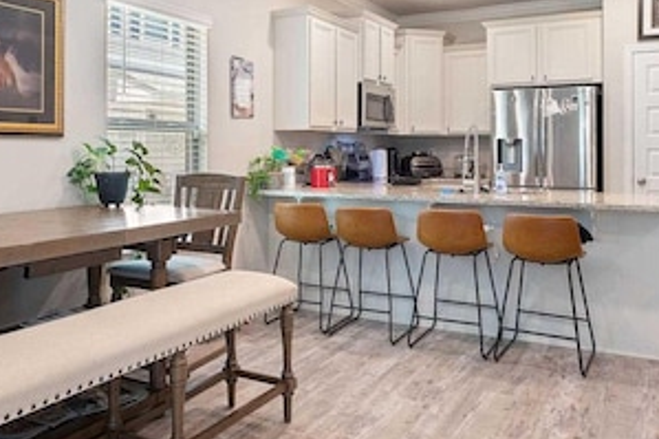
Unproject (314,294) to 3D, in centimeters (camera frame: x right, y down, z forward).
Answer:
(-13, 55, 495)

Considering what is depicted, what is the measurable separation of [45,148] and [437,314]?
2736 mm

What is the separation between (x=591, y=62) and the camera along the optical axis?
5.81 m

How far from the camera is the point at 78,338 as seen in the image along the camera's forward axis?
1.94m

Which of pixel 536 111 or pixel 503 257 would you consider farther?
pixel 536 111

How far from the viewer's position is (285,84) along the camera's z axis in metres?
5.02

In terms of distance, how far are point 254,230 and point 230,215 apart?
1944 mm

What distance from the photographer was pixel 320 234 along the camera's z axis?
165 inches

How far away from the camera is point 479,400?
330cm

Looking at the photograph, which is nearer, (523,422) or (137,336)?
(137,336)

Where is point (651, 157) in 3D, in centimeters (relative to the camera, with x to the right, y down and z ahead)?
(279, -57, 558)

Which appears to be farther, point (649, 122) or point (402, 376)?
point (649, 122)

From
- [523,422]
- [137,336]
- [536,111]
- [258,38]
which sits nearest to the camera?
[137,336]

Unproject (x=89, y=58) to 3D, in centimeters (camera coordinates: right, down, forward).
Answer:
(-135, -91, 338)

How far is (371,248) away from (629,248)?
1509mm

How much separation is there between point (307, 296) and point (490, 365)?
64.0 inches

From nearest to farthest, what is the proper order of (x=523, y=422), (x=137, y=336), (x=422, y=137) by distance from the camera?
(x=137, y=336) → (x=523, y=422) → (x=422, y=137)

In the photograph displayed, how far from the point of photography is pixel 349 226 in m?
4.08

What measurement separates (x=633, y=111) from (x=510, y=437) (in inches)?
151

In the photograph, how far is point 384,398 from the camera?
10.9ft

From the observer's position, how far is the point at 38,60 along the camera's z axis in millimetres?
3066

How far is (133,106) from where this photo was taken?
369 centimetres

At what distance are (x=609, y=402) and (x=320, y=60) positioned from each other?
10.5 ft
